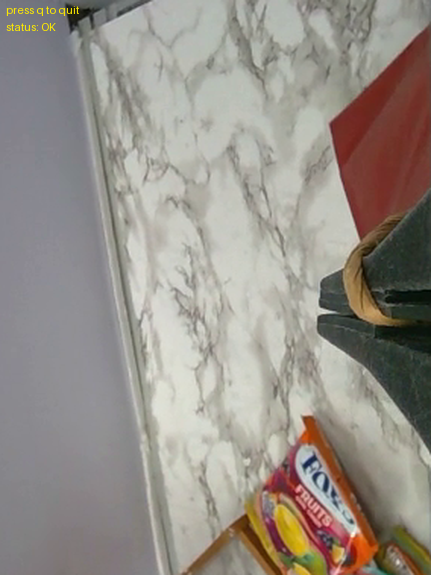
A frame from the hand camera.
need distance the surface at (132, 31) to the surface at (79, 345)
14.5 in
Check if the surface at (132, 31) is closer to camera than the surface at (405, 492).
no
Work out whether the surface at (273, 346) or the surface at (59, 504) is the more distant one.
the surface at (59, 504)
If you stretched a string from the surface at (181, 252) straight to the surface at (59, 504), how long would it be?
12.8 in
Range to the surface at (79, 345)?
28.9 in
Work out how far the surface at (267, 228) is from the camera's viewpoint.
23.3 in
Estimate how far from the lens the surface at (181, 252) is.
26.6 in
